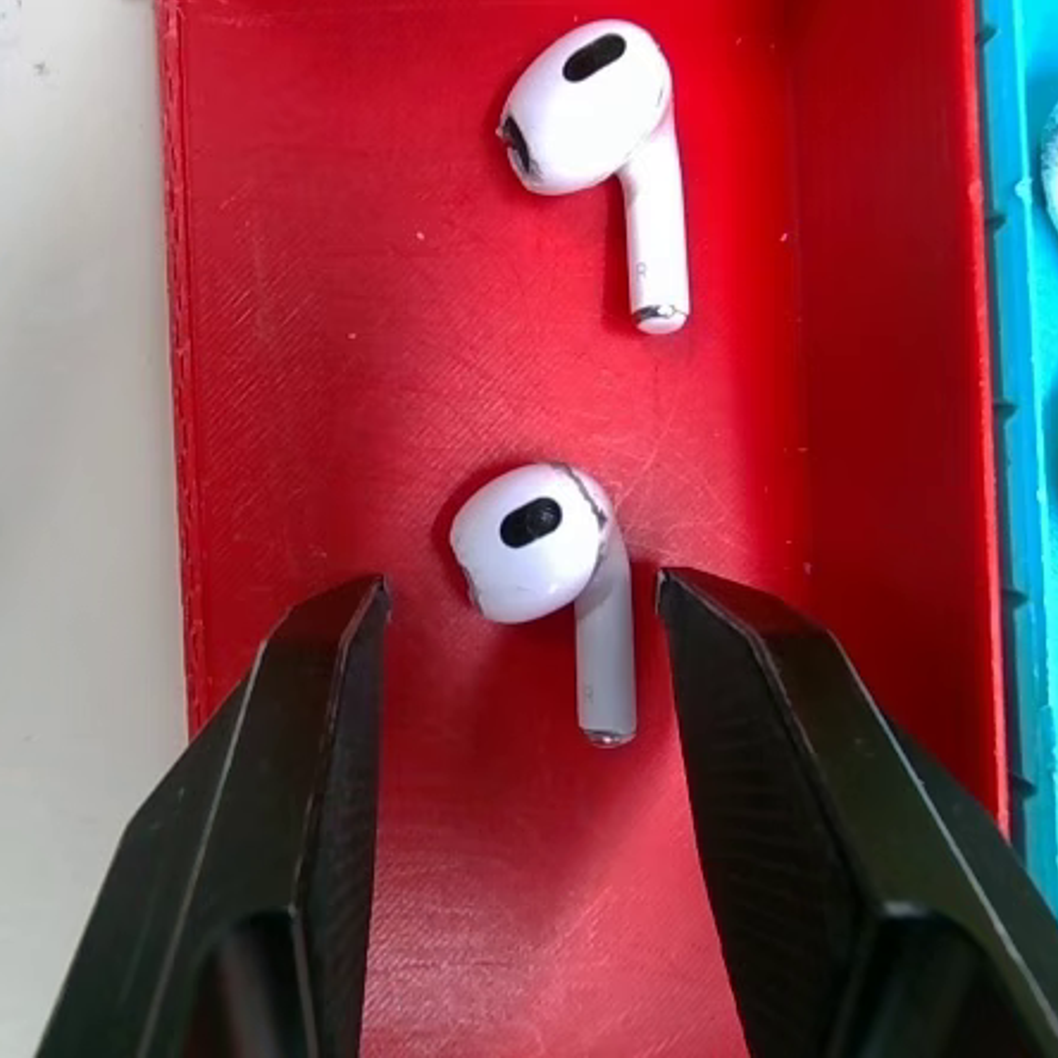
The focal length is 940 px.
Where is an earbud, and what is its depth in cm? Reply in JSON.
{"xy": [539, 546], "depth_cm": 9.6}
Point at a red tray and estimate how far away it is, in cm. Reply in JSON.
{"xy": [401, 325], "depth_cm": 10.7}
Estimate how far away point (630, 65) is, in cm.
9.3
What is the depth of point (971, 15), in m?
0.084
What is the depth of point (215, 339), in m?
0.105
